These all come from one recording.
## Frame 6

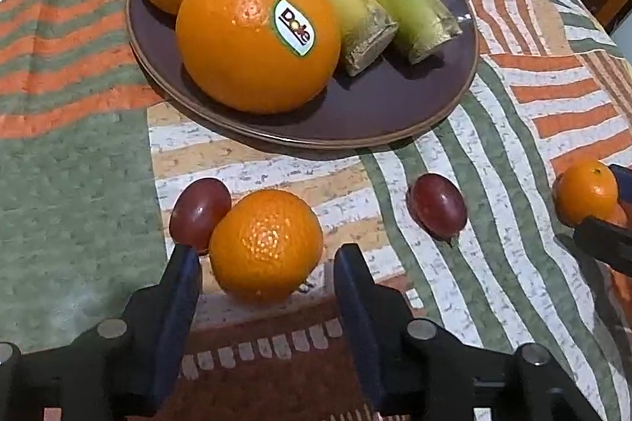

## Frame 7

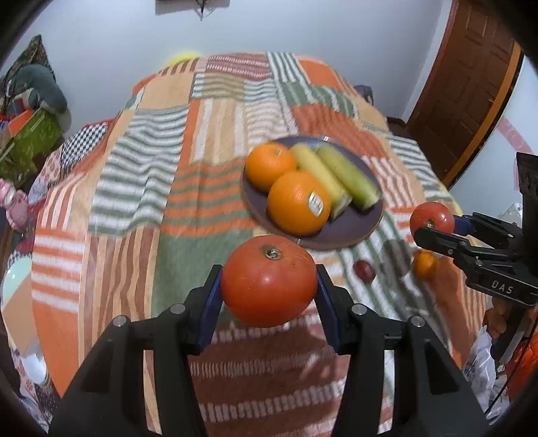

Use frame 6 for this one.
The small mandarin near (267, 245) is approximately 0.032 metres in width.
